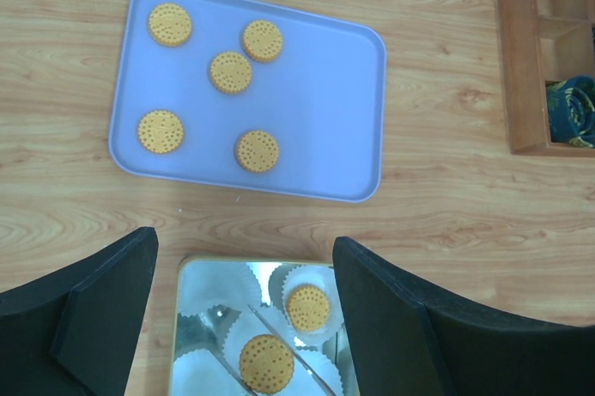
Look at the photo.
direction to move the cookie located at <169, 19> to reach the lilac tray located at <312, 96>, left or right: right
For the lilac tray located at <312, 96> versus the cookie located at <169, 19> in the camera frame, the vertical direction is down.
